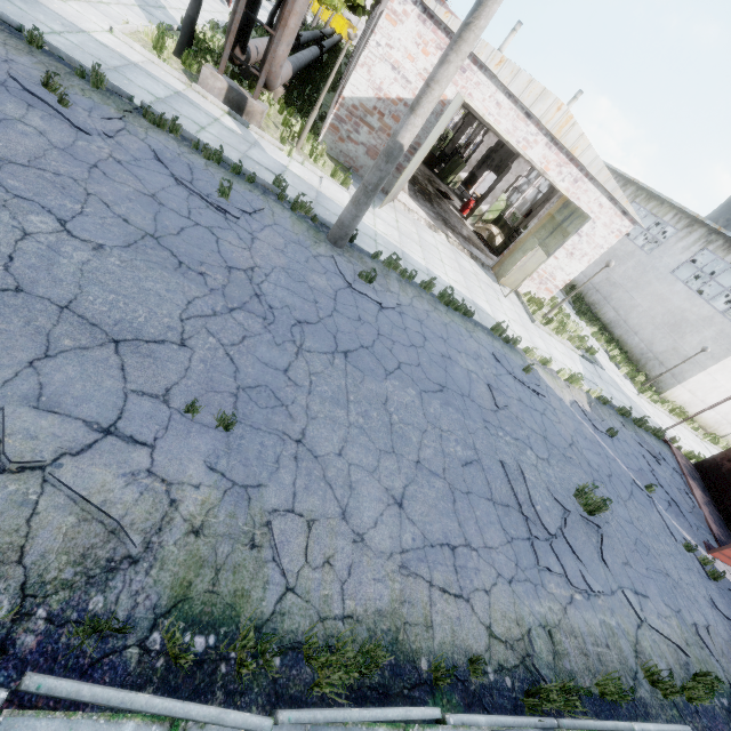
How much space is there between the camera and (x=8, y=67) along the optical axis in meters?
5.88

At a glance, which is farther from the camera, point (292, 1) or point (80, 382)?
point (292, 1)

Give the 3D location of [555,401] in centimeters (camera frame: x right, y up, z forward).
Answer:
(564, -107, 1084)

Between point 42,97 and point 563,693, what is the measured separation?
1077 centimetres

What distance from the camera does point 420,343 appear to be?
8.17 m

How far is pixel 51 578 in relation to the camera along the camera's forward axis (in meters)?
2.59

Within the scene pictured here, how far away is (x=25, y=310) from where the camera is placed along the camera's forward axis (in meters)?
3.65

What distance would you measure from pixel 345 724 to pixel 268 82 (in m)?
13.8

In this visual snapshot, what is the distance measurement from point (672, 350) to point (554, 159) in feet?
49.0

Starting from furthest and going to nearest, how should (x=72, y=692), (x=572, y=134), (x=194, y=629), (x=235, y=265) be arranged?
(x=572, y=134) > (x=235, y=265) > (x=194, y=629) > (x=72, y=692)

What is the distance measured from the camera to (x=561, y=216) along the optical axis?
1399 cm

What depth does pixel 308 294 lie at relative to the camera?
6801mm

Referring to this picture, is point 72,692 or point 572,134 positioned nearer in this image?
point 72,692

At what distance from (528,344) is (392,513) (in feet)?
33.4

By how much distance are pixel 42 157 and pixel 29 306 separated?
2.92 meters

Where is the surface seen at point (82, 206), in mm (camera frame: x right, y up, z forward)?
(-3825, 2156, 4945)

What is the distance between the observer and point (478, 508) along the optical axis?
5.73m

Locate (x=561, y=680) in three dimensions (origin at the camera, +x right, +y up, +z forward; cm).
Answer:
(246, -395, 459)

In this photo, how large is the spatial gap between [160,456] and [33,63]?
25.4 ft

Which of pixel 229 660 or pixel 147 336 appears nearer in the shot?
pixel 229 660

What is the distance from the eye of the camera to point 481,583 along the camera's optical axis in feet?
15.8

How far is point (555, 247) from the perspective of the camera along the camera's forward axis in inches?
527

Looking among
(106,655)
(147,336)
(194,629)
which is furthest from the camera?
(147,336)
